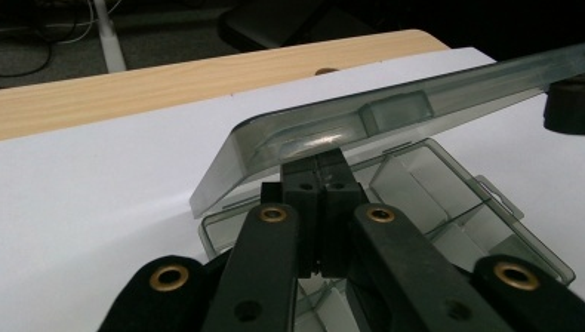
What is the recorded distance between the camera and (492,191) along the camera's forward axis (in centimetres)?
24.6

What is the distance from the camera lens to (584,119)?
15.7 cm

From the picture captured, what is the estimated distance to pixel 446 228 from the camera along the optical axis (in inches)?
8.48

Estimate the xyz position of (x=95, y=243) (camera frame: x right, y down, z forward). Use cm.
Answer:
(-12.9, 5.1, 20.5)

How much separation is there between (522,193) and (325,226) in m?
0.304

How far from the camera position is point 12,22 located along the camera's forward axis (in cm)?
134.4

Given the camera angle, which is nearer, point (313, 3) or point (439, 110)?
point (439, 110)

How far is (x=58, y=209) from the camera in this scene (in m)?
0.215

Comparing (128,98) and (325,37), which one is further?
(325,37)

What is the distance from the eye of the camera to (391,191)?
0.250 meters

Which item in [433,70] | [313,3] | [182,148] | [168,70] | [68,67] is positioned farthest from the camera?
[68,67]

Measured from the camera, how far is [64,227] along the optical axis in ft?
0.683

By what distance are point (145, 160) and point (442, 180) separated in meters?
0.233

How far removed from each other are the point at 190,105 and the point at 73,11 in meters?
1.736

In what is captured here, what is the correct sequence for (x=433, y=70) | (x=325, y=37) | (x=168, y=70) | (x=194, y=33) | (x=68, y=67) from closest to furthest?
(x=168, y=70), (x=433, y=70), (x=325, y=37), (x=68, y=67), (x=194, y=33)

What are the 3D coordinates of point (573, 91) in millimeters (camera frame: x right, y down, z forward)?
(136, -36, 158)

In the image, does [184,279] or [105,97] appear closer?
[184,279]

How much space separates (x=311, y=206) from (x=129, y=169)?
21.1 centimetres

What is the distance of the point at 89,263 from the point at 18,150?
0.393ft

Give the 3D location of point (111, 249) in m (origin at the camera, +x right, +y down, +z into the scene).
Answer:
(-0.118, 0.054, 0.205)

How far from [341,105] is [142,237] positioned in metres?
0.182

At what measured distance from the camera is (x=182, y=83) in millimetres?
357

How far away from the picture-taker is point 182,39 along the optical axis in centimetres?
153.8
